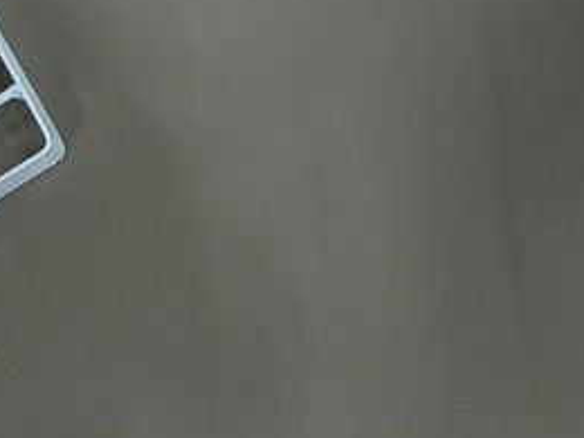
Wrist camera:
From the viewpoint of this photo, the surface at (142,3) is 396 mm away.
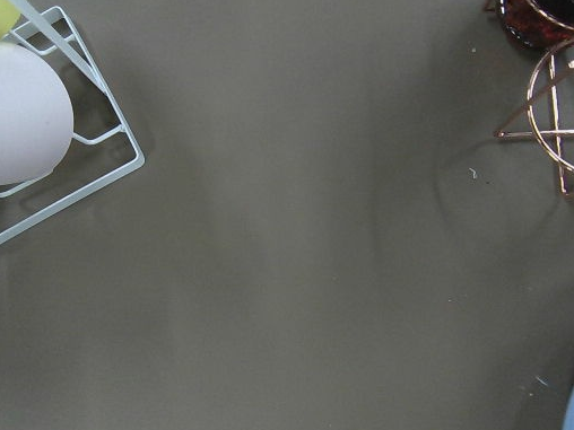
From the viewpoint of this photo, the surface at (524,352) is 344 mm away.
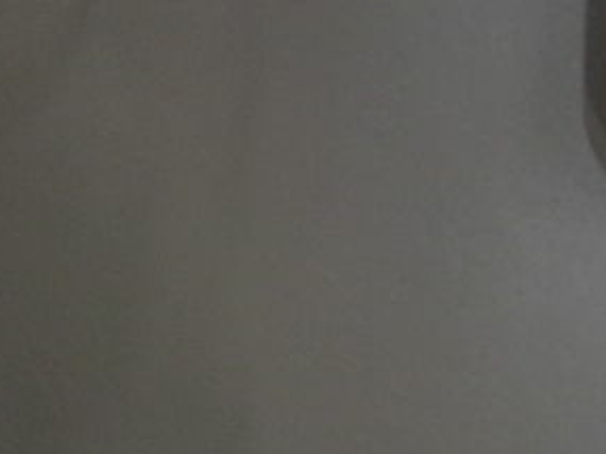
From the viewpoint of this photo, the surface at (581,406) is 289 mm away.
